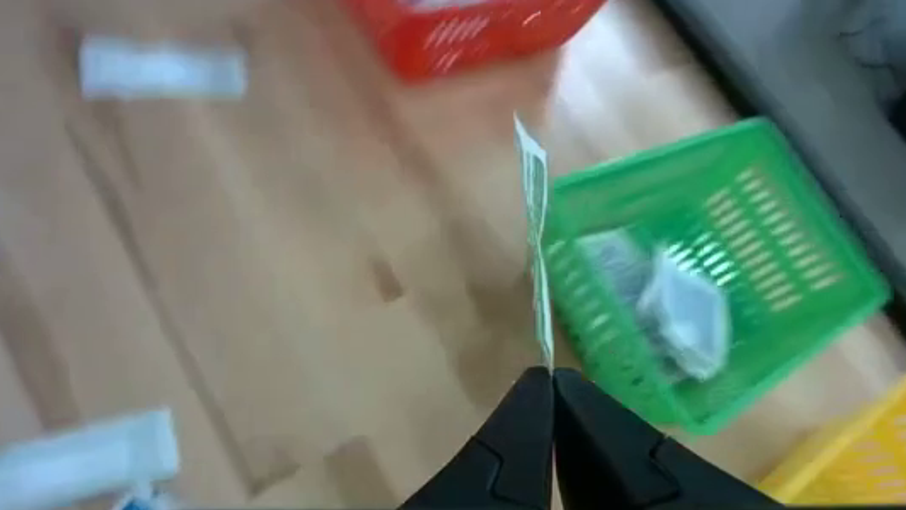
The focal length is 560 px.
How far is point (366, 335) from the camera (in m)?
0.226
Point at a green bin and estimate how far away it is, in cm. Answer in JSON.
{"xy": [714, 196], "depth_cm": 31.5}
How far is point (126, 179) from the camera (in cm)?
21.7
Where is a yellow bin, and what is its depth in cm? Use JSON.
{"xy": [905, 453], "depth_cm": 26.7}
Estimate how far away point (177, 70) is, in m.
0.243
